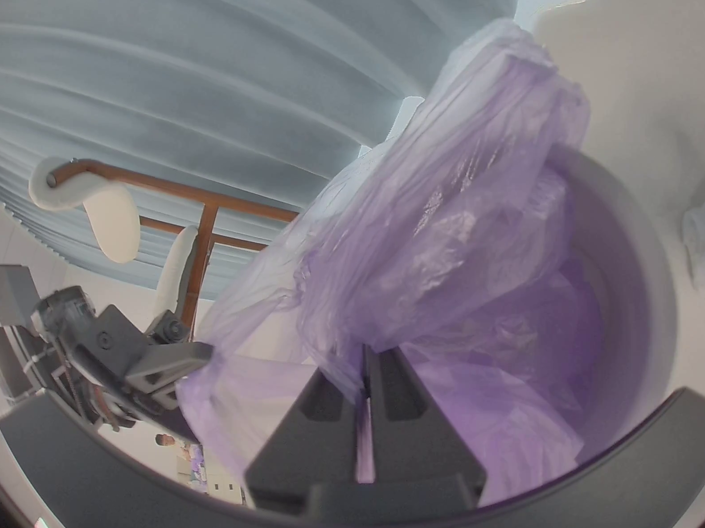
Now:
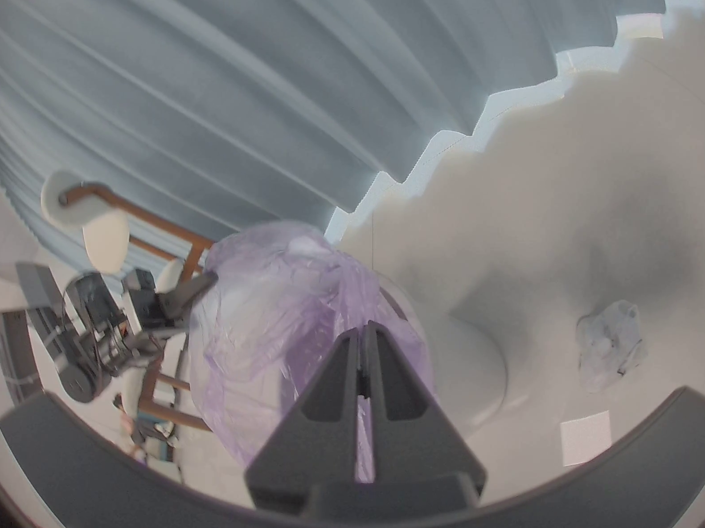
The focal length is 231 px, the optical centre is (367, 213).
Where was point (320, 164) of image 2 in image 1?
[337, 94]
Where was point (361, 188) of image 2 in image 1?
[387, 116]
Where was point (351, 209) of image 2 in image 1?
[378, 143]
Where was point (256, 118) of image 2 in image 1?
[256, 51]
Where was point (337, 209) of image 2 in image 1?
[363, 148]
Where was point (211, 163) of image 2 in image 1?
[213, 117]
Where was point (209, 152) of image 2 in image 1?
[209, 105]
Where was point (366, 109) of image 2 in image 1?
[384, 17]
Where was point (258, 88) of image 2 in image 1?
[253, 18]
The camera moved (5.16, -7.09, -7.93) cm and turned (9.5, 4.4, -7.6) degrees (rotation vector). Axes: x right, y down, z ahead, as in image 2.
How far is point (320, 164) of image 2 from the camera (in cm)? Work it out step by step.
Match in image 1: (337, 94)
Lens distortion: too large to triangulate
Depth by eye ≈ 62.8 cm
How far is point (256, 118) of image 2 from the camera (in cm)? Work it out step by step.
Match in image 1: (256, 51)
Lens distortion: too large to triangulate
Depth by eye ≈ 51.9 cm
